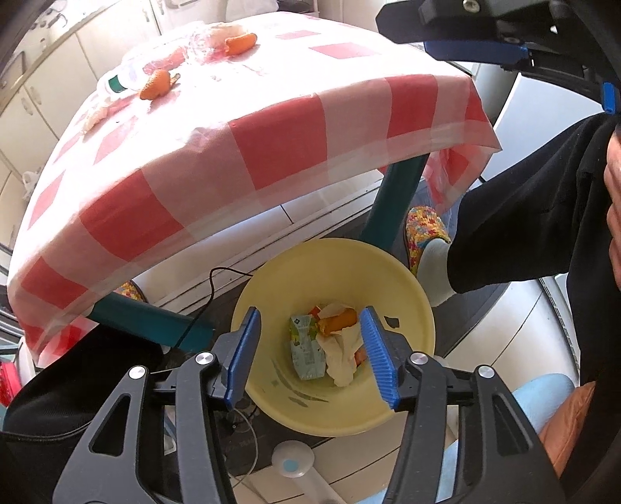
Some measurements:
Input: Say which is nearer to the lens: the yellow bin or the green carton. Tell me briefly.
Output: Looks like the yellow bin.
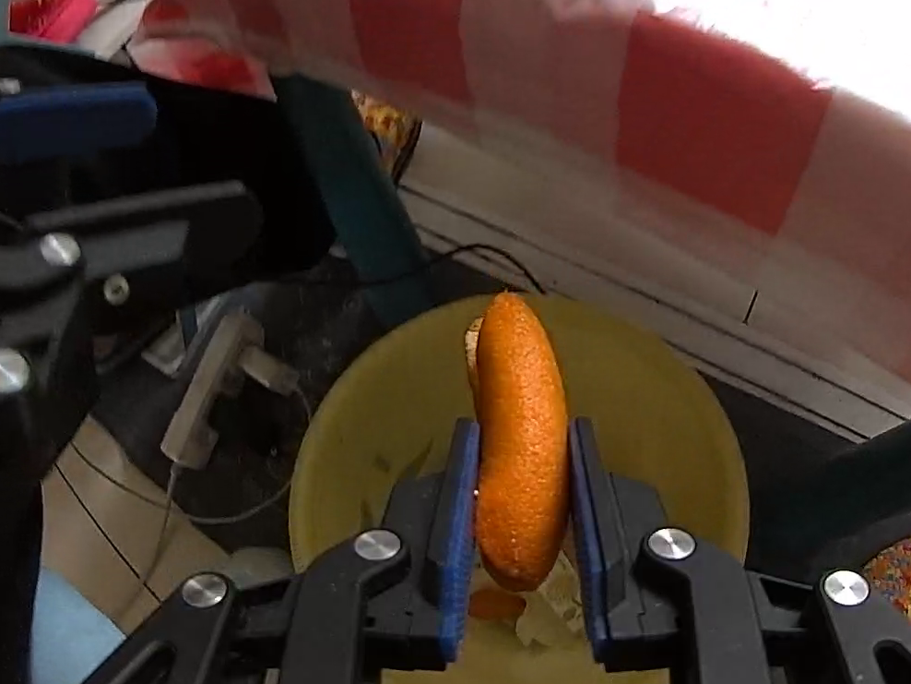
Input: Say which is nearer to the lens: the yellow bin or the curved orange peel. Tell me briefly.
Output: Looks like the curved orange peel.
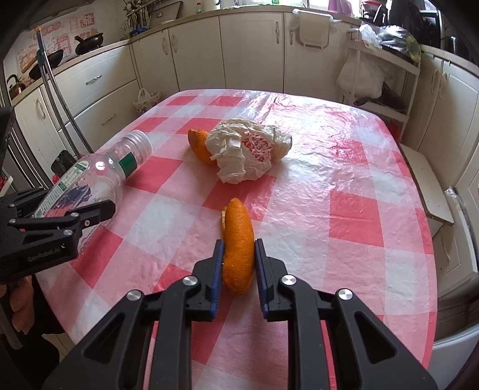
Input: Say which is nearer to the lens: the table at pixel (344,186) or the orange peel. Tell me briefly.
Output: Looks like the orange peel.
